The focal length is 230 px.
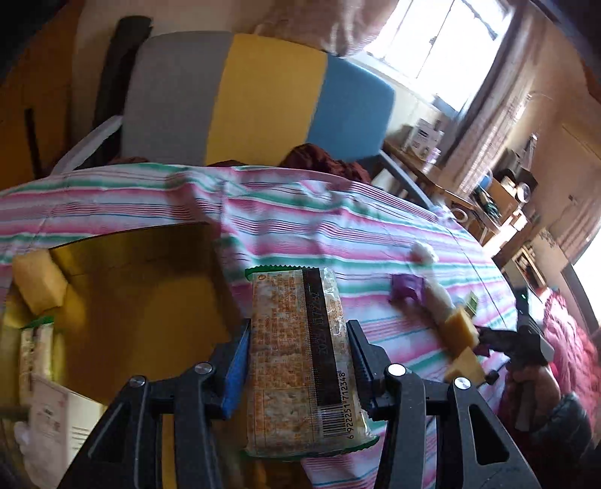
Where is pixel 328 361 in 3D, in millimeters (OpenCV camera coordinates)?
(13, 43, 94)

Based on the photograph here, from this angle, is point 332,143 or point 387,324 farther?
point 332,143

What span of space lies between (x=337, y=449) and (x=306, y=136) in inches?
37.40

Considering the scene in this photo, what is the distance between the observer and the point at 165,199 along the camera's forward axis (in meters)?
0.31

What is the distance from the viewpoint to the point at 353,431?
7.1 centimetres

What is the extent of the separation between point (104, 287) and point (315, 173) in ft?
1.51

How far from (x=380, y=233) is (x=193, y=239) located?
1.172 feet

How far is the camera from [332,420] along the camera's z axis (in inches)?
2.96

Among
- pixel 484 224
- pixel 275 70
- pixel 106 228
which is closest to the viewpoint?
pixel 106 228

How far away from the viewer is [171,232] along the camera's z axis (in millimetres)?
222

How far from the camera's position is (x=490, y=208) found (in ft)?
4.34

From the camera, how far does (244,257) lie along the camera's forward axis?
26.4cm

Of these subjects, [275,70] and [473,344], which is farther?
[275,70]

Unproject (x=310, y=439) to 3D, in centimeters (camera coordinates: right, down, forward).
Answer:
(0.5, 6.7, 6.9)

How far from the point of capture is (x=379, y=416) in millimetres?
62

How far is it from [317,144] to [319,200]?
573 mm

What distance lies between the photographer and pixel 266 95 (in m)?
0.68
